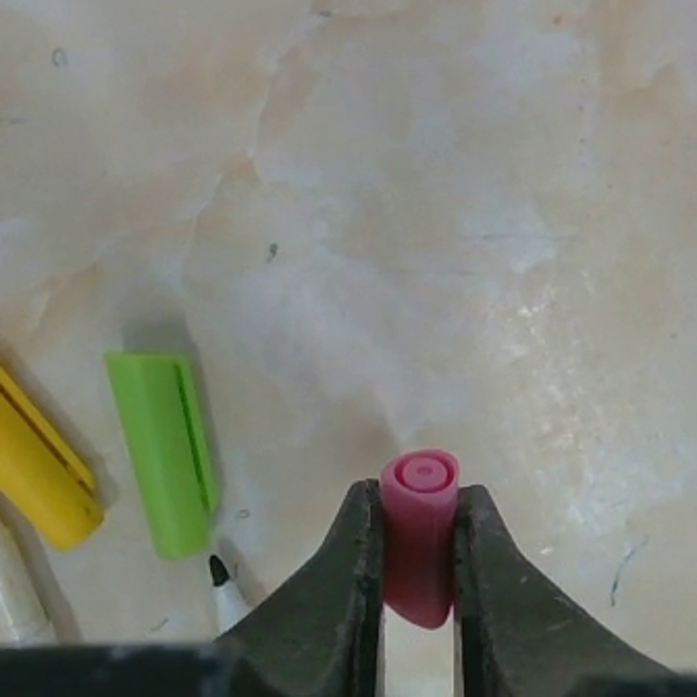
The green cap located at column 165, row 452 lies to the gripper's left.
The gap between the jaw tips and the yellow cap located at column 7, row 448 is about 0.08 m.
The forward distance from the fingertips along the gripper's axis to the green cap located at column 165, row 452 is 0.01 m.
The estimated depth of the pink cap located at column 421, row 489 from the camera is 0.12 m.
